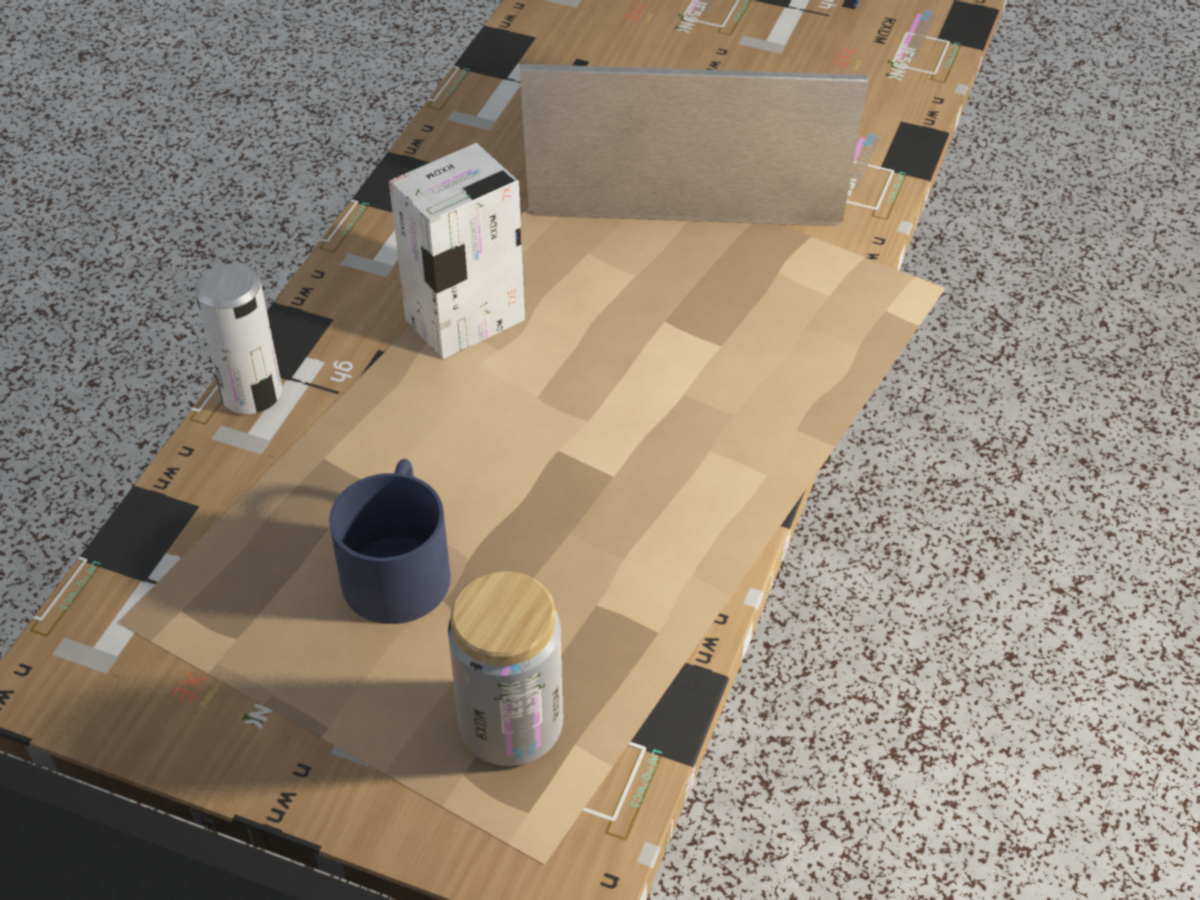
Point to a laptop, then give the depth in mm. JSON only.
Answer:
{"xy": [690, 143], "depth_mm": 1514}

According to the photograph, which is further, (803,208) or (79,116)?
(79,116)

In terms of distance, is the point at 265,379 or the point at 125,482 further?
the point at 125,482

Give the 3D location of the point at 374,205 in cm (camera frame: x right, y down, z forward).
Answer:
(-22.1, -24.0, 162.4)

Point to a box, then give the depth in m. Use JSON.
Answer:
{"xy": [459, 249], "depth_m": 1.402}

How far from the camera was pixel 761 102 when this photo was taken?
1.466 metres

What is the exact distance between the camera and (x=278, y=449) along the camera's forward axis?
4.625 feet

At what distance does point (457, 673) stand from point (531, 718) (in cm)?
6.4

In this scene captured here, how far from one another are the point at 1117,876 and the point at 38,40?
2.397 metres

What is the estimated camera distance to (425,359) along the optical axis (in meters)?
1.481

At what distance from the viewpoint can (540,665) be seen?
1.119 m

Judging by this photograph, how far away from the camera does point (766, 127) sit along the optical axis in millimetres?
1492

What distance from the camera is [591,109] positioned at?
4.868 feet

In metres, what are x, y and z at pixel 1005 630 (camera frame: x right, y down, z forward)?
(0.543, 0.242, 2.215)

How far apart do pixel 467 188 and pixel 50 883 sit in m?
0.633

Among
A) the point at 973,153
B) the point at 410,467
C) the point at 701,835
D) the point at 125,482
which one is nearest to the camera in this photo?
the point at 410,467

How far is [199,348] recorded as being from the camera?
2.569 metres

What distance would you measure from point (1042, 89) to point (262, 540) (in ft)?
6.968

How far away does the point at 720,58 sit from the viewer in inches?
70.39
